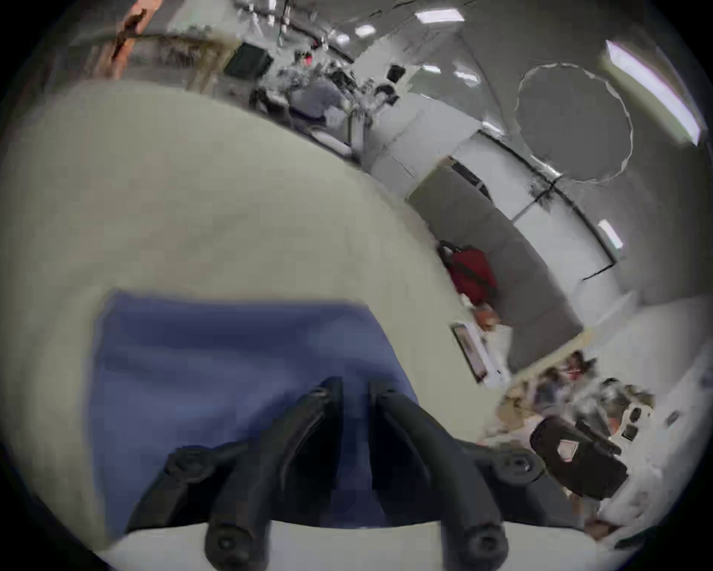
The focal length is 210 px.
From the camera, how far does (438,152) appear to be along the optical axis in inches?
89.16

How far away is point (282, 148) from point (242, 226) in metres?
0.43

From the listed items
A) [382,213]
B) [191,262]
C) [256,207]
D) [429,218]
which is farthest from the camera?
[429,218]

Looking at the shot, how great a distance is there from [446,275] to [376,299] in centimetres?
52.8

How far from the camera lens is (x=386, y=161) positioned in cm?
279.9

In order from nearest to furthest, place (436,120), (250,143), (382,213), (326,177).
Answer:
1. (250,143)
2. (326,177)
3. (382,213)
4. (436,120)

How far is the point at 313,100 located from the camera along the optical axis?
79.53 inches

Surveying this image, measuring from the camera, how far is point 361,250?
39.2 centimetres

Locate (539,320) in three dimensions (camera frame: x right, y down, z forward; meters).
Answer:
(0.665, 0.127, 0.582)

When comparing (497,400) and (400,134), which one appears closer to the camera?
(497,400)

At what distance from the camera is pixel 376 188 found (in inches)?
36.20

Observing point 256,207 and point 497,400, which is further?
point 497,400

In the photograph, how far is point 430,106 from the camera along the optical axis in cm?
232.2

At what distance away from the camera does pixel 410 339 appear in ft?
1.06

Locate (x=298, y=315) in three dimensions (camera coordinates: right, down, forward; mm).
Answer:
(-51, 26, 179)

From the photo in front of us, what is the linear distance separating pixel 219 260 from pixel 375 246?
344mm

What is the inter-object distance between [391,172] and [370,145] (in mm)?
826

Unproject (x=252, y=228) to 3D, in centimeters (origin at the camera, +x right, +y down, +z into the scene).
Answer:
(-10.3, -5.7, 19.0)

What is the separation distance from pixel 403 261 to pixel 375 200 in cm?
32.8

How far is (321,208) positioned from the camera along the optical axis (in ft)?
1.27

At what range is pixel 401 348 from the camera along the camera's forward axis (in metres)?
0.29

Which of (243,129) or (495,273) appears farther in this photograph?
(495,273)

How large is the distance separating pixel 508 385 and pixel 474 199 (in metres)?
0.81
